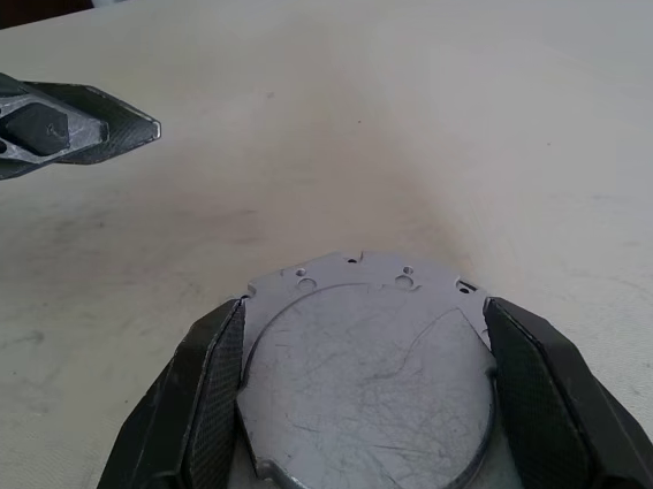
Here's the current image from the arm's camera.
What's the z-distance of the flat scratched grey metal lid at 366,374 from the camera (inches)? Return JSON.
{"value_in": 3.6}
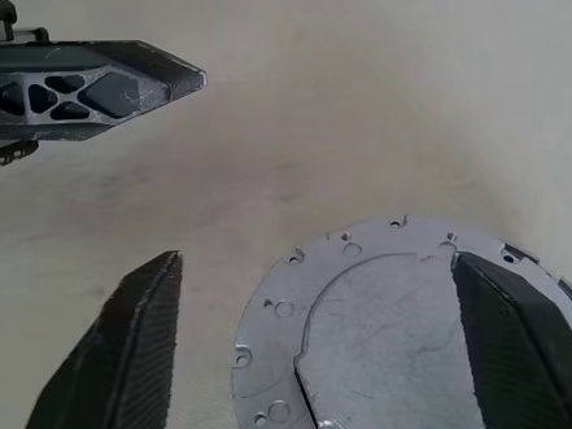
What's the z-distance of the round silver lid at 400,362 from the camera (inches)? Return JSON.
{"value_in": 4.6}
